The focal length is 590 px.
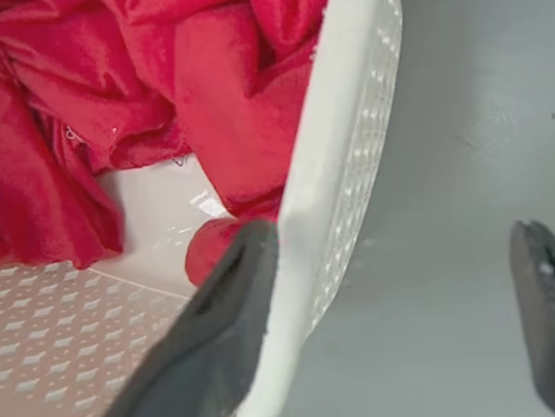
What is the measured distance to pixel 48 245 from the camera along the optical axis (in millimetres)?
327

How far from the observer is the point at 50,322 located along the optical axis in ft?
0.94

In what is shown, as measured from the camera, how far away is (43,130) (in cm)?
33.0

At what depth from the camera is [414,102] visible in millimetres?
279

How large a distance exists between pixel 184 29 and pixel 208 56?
0.058 ft

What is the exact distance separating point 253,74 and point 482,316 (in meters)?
0.16

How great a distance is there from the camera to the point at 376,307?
0.30m

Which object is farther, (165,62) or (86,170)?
(86,170)

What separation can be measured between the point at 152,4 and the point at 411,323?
0.619ft

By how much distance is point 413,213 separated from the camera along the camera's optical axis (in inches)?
11.25

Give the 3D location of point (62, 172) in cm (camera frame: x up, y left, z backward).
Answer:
(1.9, 11.0, -32.8)

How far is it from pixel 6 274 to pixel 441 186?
224 millimetres

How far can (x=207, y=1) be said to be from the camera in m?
0.24

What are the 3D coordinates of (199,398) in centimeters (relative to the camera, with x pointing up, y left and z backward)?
(-2.5, 1.0, -8.0)

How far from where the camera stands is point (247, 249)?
0.340ft

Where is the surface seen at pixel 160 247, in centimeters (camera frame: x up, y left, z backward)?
(-2.0, 6.0, -32.3)

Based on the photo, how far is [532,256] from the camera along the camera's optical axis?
0.09 meters

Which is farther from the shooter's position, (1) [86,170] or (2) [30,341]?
(1) [86,170]

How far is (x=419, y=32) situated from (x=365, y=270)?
0.12 meters

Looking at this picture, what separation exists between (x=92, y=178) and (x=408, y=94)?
173mm
